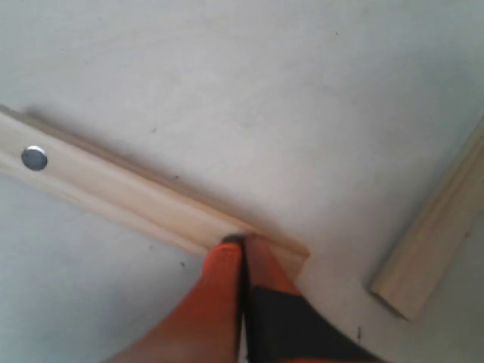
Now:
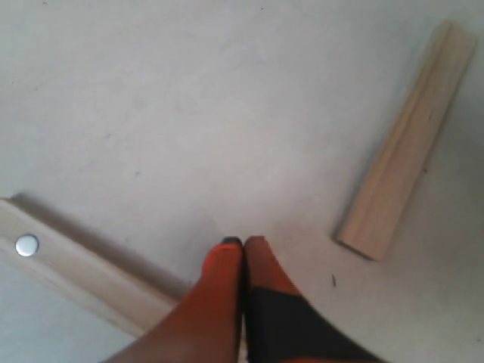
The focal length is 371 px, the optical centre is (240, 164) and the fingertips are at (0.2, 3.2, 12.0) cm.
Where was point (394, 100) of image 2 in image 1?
[449, 156]
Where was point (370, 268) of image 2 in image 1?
[399, 326]
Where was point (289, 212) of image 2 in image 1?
[325, 249]
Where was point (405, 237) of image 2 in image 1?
[439, 300]
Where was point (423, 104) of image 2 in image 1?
[478, 167]
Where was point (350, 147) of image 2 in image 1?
[398, 192]
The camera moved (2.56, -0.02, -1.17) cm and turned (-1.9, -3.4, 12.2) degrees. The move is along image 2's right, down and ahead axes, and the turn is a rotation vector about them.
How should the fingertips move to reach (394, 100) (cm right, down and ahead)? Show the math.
Same point in image 1: (449, 156)
Lens distortion: small
With the camera's turn undone = (449, 156) rotated by (1.9, 3.4, -12.2) degrees = (472, 95)
Shift in x = 472 - 394 = 78 px
Pixels from centre = 472 - 240 = 232 px
Depth = (focal length × move right - pixels from centre × move ahead) / shift = (371 × 2.56 - 232 × (-1.17)) / 78 = (949.76 - (-271.44)) / 78 = 1221.2 / 78 = 15.7 cm
Right of the camera = (x - centre x) × depth / focal length = (394 - 240) × 15.7 / 371 = 6.5 cm
Down from the camera = (y - centre y) × depth / focal length = (100 - 164) × 15.7 / 371 = -2.7 cm
Offset = (right, down, depth) - fingertips = (6.5, -2.7, 15.7) - (0.2, 3.2, 12.0) = (6.3, -5.9, 3.7) cm
Between the fingers? no
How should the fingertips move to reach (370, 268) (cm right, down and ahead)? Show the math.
Same point in image 1: (399, 326)
Lens distortion: small
With the camera's turn undone = (399, 326) rotated by (1.9, 3.4, -12.2) degrees = (454, 276)
Shift in x = 454 - 370 = 84 px
Pixels from centre = 454 - 240 = 214 px
Depth = (focal length × move right - pixels from centre × move ahead) / shift = (371 × 2.56 - 214 × (-1.17)) / 84 = (949.76 - (-250.38)) / 84 = 1200.14 / 84 = 14.3 cm
Right of the camera ≈ 4.9 cm
Down from the camera ≈ 3.9 cm
Offset = (right, down, depth) - fingertips = (4.9, 3.9, 14.3) - (0.2, 3.2, 12.0) = (4.7, 0.7, 2.3) cm
Between the fingers? no
